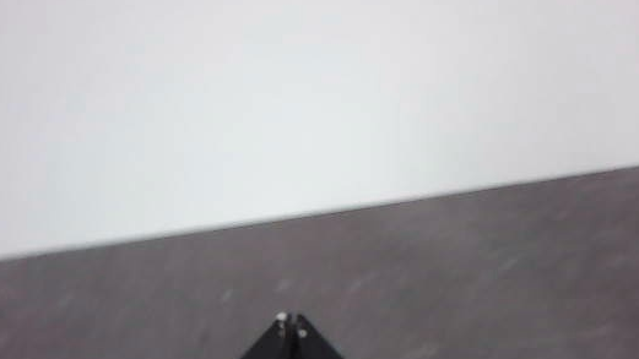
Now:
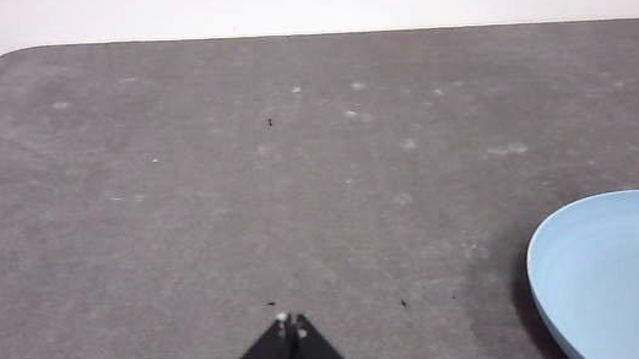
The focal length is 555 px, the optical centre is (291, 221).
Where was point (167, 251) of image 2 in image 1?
out of view
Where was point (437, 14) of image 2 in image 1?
[335, 201]
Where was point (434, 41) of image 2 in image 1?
[335, 229]
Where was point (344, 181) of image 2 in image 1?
out of view
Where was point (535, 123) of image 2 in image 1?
[426, 323]
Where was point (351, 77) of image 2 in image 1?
[264, 283]
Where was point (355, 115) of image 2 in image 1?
hidden
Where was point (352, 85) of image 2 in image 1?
[265, 292]
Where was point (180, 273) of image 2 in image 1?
out of view
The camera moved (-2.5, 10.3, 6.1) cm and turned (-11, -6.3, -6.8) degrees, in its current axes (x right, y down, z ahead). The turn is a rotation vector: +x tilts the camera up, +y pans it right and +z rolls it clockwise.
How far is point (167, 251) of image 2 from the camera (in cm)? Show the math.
Same point in image 1: out of view, so can't triangulate
Depth by eye ~ 35.2 cm
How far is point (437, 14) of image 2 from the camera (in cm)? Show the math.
Same point in image 1: (335, 201)
Lens distortion: small
Without the rotation = (335, 201) rotated by (11, 6.3, 6.8) degrees = (408, 101)
Parallax in y = 101 - 14 = 87 px
Pixels from centre = 101 - 221 = -120 px
Depth = (focal length * move down - pixels from centre * move ahead) / parallax = (555 * 10.3 - (-120) * 6.1) / 87 = (5716.5 - (-732)) / 87 = 6448.5 / 87 = 74.1 cm
